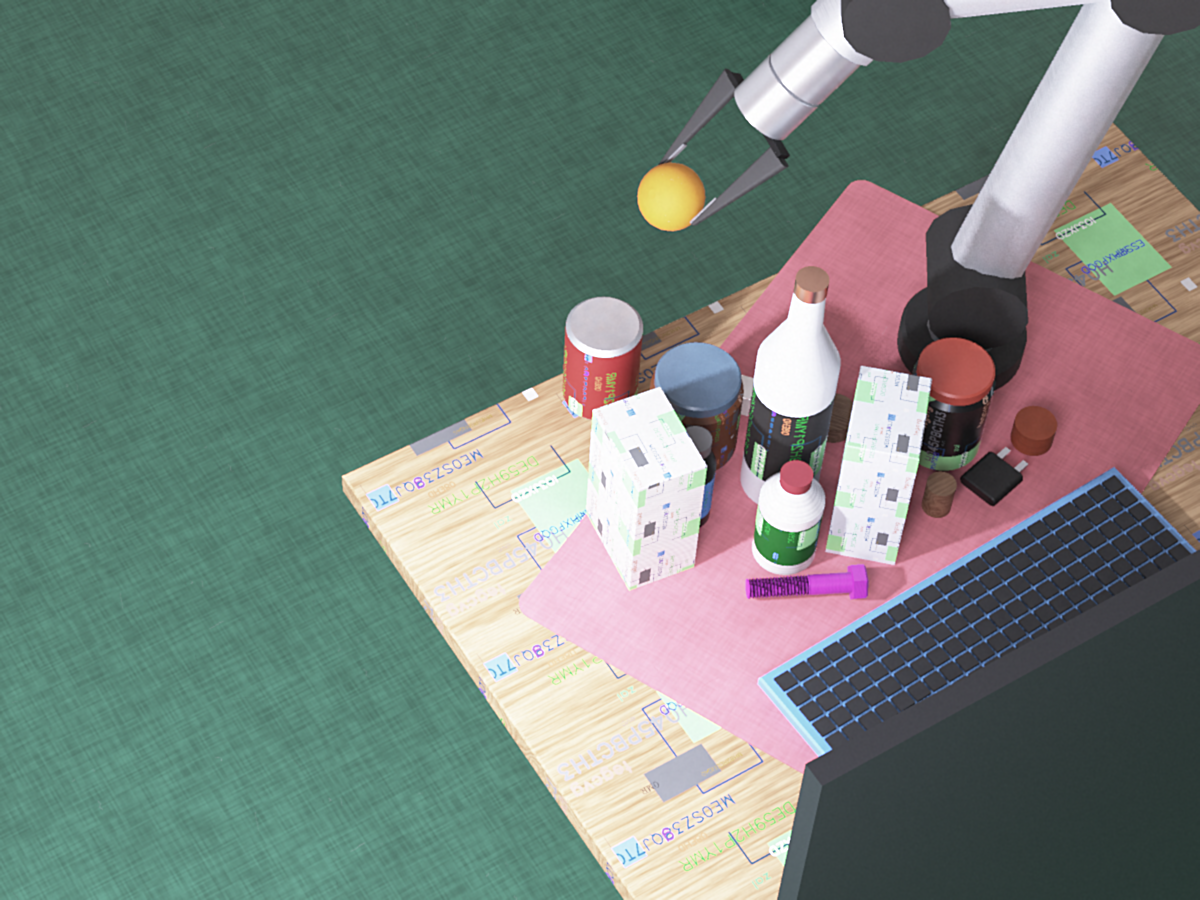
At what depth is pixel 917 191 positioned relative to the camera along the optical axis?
12.286 ft

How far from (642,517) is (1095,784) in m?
0.501

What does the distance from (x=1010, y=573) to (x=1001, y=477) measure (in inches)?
4.47

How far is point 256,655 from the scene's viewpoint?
325.6 cm

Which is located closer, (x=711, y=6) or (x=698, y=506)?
(x=698, y=506)

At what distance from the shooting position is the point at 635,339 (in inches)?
101.27

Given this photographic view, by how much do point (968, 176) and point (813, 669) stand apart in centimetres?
145.3

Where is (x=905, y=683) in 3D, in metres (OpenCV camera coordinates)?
(0.278, 0.213, 2.464)

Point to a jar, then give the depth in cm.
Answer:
(704, 392), 253.9 cm

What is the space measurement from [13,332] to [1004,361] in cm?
145.1

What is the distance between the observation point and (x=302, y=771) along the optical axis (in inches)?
124.61

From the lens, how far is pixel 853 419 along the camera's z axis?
2447 mm

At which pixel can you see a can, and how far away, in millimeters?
(601, 354), 2562 millimeters

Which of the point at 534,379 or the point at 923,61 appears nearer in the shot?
the point at 534,379

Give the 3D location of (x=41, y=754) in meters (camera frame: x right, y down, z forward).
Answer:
(-0.654, 0.356, 3.163)

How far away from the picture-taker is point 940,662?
247.9 cm

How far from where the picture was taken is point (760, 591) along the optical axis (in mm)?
2513

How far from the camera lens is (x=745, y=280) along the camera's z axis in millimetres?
3637

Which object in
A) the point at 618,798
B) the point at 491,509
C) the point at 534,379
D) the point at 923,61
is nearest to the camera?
the point at 618,798
